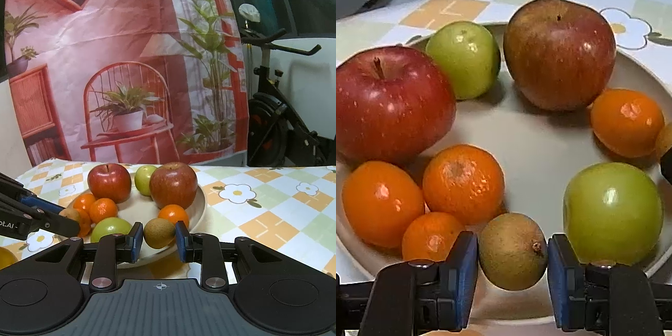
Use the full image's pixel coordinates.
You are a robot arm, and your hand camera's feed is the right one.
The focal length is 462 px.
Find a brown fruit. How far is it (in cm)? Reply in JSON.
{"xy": [513, 251], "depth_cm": 14.7}
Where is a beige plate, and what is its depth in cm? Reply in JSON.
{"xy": [532, 144], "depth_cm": 25.5}
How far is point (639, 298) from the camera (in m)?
0.089
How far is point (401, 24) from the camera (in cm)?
34.6
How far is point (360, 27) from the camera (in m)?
0.345
